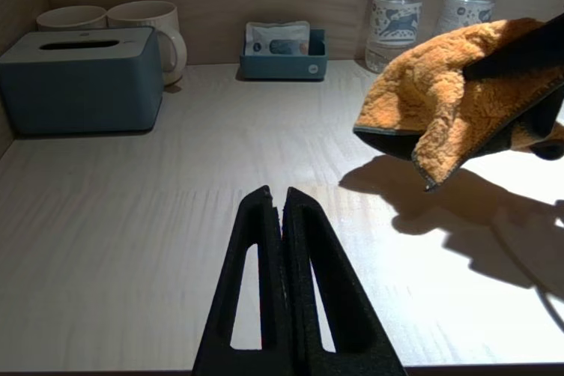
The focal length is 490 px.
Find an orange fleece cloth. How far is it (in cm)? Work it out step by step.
Position in the image: (440, 117)
Edges: (451, 31), (481, 154)
Span in the image = sqrt((481 - 451)**2 + (154 - 31)**2) = 127 px
True span ~ 9.9 cm
Depth = focal length * true span / span in the image = 490 * 9.9 / 127 = 38.2 cm
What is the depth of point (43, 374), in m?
0.317
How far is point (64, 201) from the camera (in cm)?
46.6
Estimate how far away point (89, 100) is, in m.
0.533
